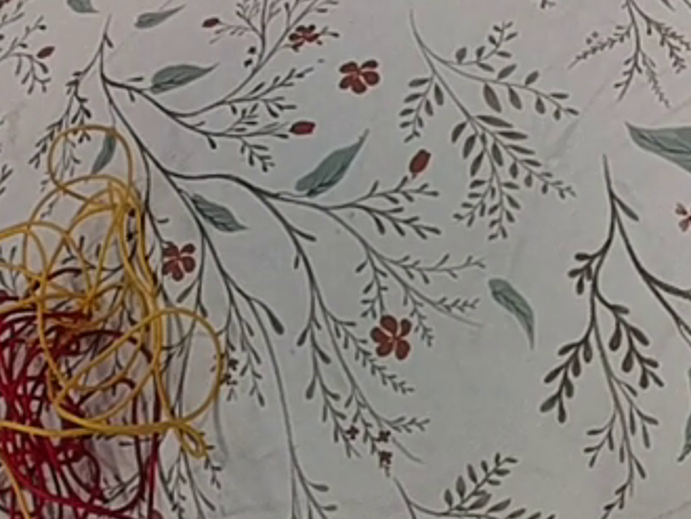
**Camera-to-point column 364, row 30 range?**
277 mm

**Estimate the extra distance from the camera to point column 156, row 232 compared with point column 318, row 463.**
55 mm

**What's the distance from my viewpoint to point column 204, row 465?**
225 mm

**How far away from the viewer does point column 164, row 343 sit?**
248 mm

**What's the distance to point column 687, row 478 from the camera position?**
177 mm

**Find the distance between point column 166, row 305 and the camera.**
253 mm

